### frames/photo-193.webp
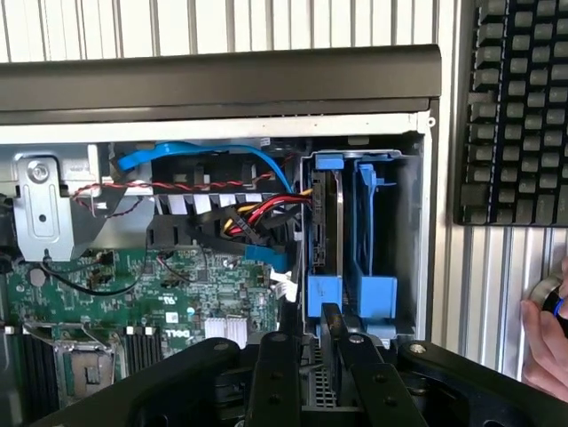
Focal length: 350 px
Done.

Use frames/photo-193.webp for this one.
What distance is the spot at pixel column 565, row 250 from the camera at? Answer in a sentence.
Measured from the camera, the spot at pixel column 565, row 250 is 36.0 cm away.
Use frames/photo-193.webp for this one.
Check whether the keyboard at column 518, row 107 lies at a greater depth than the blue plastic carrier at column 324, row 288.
yep
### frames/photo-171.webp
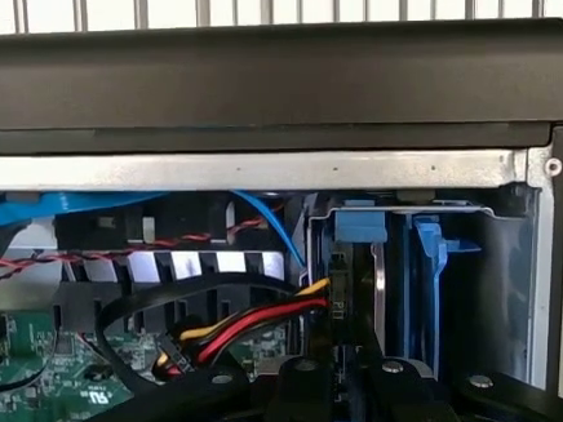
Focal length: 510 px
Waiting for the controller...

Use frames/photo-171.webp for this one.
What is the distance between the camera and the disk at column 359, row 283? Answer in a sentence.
Seen from the camera, the disk at column 359, row 283 lies at a depth of 17.0 cm.
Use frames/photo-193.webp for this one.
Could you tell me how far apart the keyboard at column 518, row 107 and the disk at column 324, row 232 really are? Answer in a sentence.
The keyboard at column 518, row 107 and the disk at column 324, row 232 sit about 23.3 cm from each other.
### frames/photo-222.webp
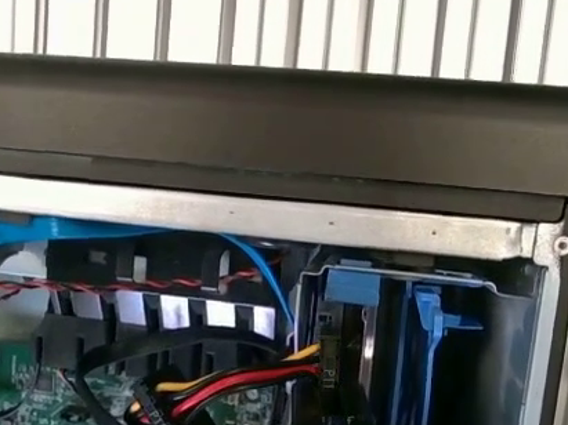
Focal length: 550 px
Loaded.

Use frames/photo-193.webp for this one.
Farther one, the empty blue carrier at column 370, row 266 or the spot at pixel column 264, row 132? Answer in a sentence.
Out of the empty blue carrier at column 370, row 266 and the spot at pixel column 264, row 132, the one further from the camera is the empty blue carrier at column 370, row 266.
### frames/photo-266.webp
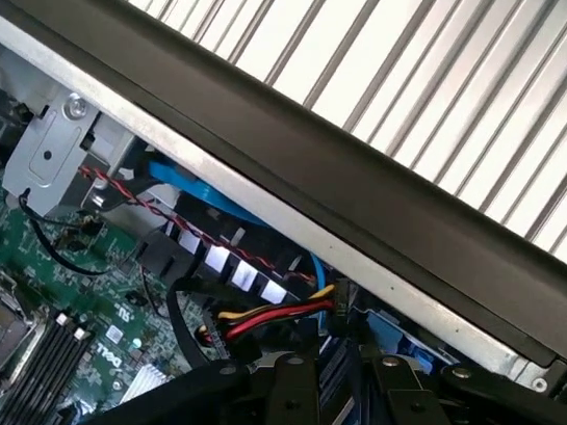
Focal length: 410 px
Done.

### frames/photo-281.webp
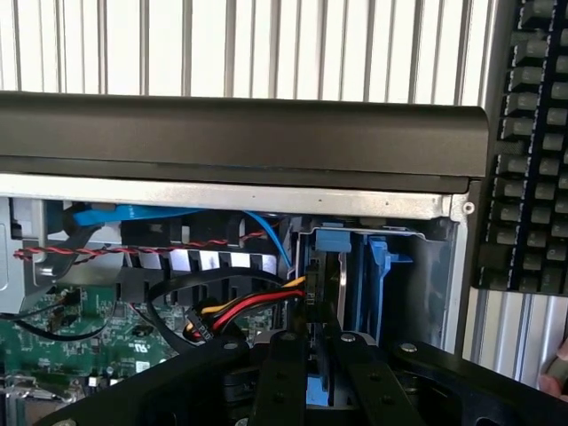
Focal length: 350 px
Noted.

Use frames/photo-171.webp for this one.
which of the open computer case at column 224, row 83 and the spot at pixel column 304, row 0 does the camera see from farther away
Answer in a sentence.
Comparing the spot at pixel column 304, row 0 and the open computer case at column 224, row 83, the more distant object is the spot at pixel column 304, row 0.
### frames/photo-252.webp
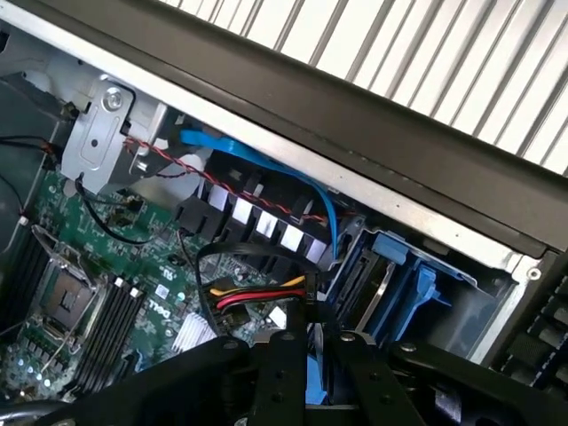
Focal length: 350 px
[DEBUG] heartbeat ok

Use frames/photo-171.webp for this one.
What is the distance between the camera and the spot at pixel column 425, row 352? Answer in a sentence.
The camera's distance to the spot at pixel column 425, row 352 comes out to 20.1 cm.
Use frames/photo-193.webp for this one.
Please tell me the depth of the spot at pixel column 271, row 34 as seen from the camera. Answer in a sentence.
The distance from the camera to the spot at pixel column 271, row 34 is 35.6 cm.
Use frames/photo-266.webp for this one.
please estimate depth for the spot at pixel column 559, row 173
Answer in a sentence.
The spot at pixel column 559, row 173 sits 30.2 cm from the camera.
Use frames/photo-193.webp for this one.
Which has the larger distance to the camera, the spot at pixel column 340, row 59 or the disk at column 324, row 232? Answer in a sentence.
As for the spot at pixel column 340, row 59 and the disk at column 324, row 232, the farther away is the disk at column 324, row 232.
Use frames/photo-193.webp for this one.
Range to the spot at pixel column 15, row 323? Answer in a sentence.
The camera's distance to the spot at pixel column 15, row 323 comes out to 38.5 cm.
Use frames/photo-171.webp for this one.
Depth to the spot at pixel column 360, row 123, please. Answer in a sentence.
Seen from the camera, the spot at pixel column 360, row 123 lies at a depth of 14.2 cm.
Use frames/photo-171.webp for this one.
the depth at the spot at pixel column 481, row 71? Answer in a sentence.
The spot at pixel column 481, row 71 has a depth from the camera of 13.8 cm.
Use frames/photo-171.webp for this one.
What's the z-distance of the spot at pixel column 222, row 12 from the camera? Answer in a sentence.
The spot at pixel column 222, row 12 lies at roughly 31.6 cm from the camera.
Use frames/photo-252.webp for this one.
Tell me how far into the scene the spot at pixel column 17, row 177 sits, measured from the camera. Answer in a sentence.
From the lens, the spot at pixel column 17, row 177 is about 36.4 cm away.
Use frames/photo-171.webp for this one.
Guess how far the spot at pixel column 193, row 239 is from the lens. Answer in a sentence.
The spot at pixel column 193, row 239 has a depth from the camera of 21.8 cm.
